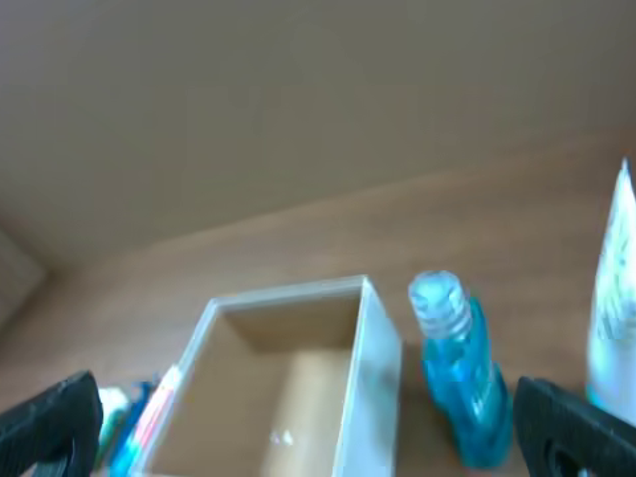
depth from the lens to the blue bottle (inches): 10.8
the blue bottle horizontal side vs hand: right
